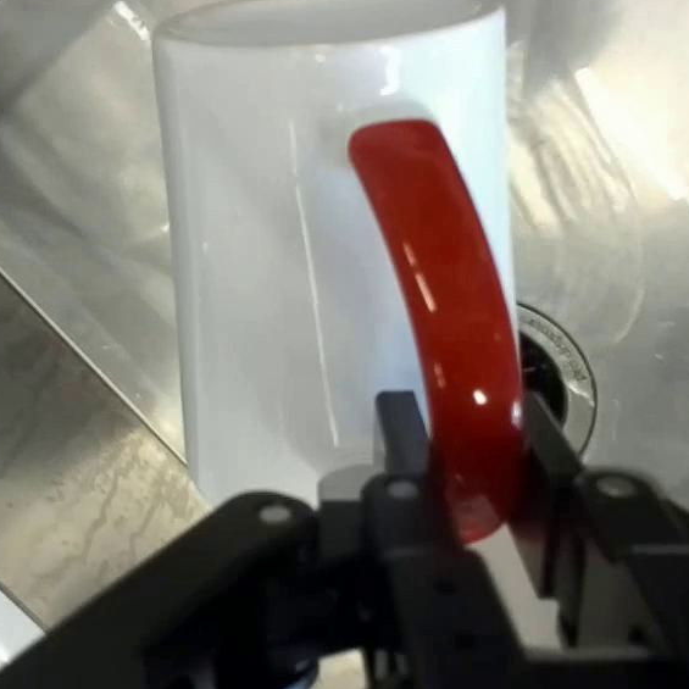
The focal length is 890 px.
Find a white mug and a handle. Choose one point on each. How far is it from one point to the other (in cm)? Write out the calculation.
White mug: at (299, 68), depth ~ 16.5 cm
Handle: at (418, 182), depth ~ 15.0 cm
Offset across the image ~ 3.1 cm
Depth offset = 16.5 - 15.0 = 1.5 cm
Total distance = sqrt(offset across the image**2 + depth offset**2) = sqrt(3.1**2 + 1.5**2) = 3.4 cm
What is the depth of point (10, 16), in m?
0.395
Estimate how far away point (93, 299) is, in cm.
44.5
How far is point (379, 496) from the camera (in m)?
0.126
